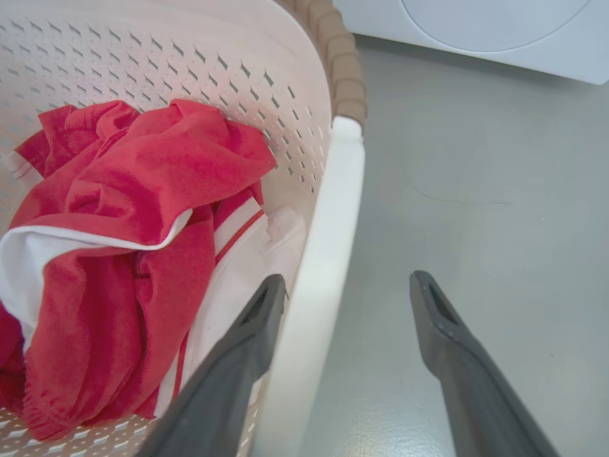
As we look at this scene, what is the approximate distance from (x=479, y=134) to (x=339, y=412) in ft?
0.832

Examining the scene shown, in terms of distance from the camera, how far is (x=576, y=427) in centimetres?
18.8

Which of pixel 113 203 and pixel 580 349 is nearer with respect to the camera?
pixel 113 203

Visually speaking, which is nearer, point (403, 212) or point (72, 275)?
point (72, 275)

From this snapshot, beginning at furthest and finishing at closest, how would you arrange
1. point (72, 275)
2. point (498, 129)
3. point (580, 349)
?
point (498, 129), point (580, 349), point (72, 275)

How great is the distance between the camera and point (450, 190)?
250mm

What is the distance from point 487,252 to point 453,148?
94mm

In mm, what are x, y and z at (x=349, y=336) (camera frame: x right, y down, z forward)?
(34, 82, 228)

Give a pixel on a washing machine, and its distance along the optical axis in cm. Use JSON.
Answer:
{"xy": [507, 32], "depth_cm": 22.6}

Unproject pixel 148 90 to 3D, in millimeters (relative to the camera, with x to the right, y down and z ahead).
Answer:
(-97, -86, 213)

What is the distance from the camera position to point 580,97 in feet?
0.821

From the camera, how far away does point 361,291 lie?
23.6 centimetres

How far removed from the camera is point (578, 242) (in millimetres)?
221

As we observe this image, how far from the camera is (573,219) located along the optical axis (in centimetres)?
22.6

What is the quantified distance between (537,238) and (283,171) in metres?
0.205

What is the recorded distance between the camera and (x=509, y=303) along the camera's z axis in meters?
0.219

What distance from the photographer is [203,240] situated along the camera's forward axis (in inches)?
7.35

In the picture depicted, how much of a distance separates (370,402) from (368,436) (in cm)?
2.5
